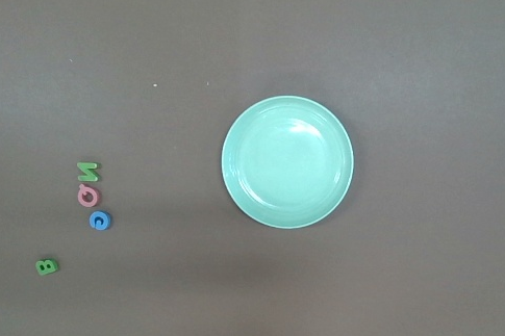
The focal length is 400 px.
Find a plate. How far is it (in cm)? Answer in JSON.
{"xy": [287, 155], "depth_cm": 62.2}
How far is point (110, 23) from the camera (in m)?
0.597
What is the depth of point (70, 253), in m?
0.674
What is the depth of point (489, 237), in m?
0.639
